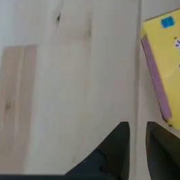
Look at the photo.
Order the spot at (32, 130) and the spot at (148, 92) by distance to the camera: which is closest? spot at (148, 92)
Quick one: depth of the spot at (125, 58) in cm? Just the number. 17.7
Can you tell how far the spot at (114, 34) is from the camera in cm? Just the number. 18.4
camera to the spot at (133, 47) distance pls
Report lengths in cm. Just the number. 17.6
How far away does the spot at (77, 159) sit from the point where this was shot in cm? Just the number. 17.3
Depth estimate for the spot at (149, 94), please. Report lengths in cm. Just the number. 16.4
